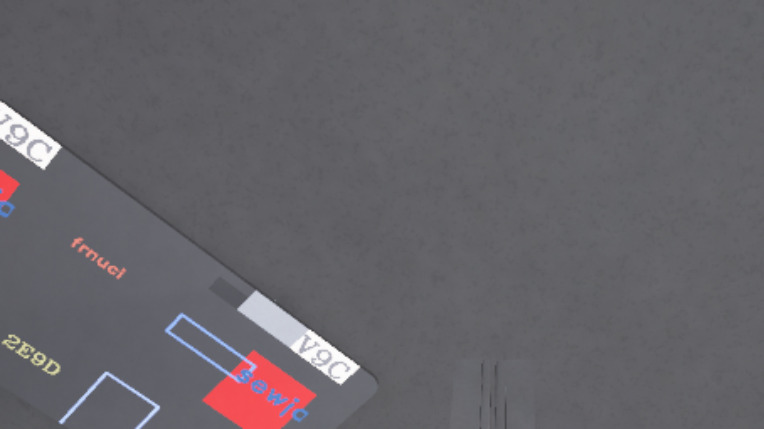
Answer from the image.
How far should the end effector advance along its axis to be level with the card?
28 mm
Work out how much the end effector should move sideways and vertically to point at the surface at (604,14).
right by 17 mm, up by 55 mm
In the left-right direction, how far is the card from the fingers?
left by 69 mm
